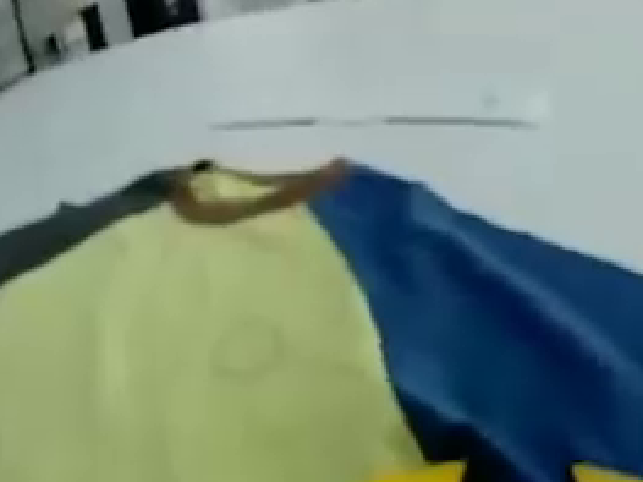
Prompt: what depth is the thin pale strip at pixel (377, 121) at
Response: 0.390 m or so.

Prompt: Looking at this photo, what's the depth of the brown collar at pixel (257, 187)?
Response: Maybe 0.334 m.

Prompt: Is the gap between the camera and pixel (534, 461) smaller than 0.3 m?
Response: Yes.

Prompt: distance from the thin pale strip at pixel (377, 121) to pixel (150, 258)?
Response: About 0.201 m, straight-line.

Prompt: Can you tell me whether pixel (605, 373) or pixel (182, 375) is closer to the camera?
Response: Pixel (605, 373) is closer to the camera.

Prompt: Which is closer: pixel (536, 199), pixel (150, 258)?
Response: Pixel (536, 199), I think.

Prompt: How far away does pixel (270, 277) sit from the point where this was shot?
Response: Its depth is about 0.250 m.

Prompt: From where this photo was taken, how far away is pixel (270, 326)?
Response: The depth is 0.221 m.

